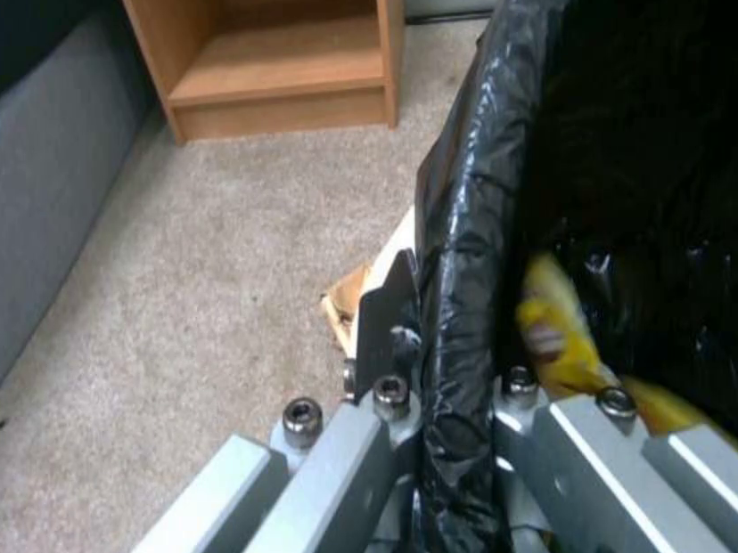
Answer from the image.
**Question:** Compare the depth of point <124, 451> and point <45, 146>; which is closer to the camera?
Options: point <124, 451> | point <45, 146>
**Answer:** point <124, 451>

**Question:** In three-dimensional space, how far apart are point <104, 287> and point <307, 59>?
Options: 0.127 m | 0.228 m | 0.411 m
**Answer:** 0.411 m

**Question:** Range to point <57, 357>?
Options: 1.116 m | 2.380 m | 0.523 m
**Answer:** 0.523 m

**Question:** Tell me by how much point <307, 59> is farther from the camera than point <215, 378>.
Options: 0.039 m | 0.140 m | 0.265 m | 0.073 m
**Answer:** 0.265 m

